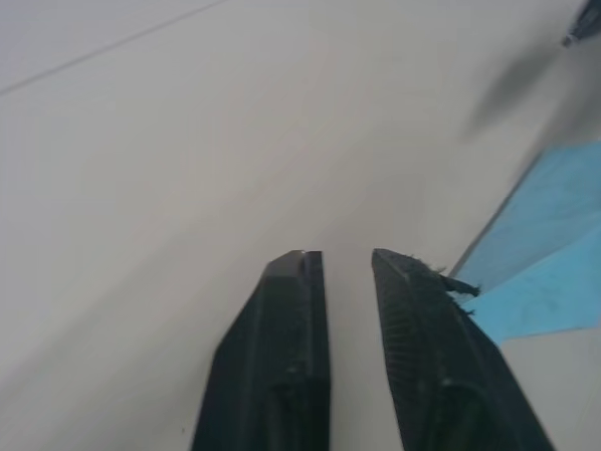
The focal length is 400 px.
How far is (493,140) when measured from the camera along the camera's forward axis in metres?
0.205

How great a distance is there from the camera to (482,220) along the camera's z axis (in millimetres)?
171

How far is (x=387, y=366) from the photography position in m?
0.079

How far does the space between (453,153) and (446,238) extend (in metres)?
0.056

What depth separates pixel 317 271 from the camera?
79mm

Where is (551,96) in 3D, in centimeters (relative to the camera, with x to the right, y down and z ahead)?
(14.7, -7.6, 22.7)

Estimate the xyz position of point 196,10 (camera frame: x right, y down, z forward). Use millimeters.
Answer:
(-67, -140, 257)

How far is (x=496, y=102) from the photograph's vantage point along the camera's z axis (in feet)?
0.726

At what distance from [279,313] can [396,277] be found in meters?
0.025

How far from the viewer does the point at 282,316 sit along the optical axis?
0.066m

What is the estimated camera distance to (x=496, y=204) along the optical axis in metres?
0.178

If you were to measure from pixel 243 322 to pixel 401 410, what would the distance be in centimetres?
3.2

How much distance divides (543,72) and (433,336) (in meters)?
0.245

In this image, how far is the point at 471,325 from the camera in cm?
6.6

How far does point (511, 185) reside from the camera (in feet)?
0.612

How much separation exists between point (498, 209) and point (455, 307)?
124mm

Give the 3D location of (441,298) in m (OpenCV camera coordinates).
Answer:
(0.026, 0.013, 0.071)
